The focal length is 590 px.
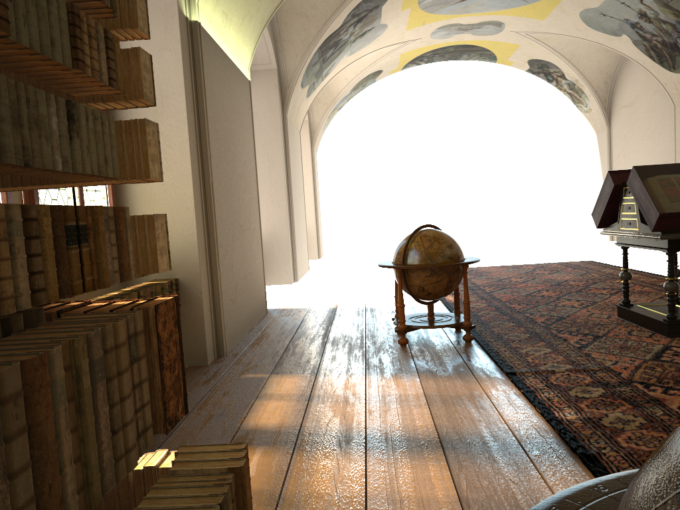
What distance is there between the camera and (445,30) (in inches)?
761

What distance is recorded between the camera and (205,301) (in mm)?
6833

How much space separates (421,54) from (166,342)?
21318 millimetres

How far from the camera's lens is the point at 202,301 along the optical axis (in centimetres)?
673

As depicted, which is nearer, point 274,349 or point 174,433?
point 174,433

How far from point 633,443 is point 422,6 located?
15155mm

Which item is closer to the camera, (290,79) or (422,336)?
(422,336)

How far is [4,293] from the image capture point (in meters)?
1.55

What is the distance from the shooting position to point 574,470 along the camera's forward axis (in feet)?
11.7

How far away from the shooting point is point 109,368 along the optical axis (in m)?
2.13

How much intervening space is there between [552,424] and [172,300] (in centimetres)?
292

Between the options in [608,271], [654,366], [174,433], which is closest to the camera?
[174,433]

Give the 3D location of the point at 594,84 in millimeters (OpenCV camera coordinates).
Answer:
(9193, -6591, 21309)

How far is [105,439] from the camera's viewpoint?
6.81 feet

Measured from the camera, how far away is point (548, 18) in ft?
58.6

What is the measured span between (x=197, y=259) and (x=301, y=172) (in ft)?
37.1

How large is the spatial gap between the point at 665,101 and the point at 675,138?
4.64 ft

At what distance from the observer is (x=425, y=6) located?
16592mm

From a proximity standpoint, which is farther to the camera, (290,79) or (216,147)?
(290,79)

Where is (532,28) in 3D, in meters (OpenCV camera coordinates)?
(6.20, -7.68, 19.00)

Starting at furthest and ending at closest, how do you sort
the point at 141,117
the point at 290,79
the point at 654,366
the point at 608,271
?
the point at 290,79 > the point at 608,271 > the point at 141,117 > the point at 654,366

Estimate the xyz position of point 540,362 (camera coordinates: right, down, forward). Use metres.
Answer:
(2.01, 0.96, 5.91)

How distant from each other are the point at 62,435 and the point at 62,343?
282mm
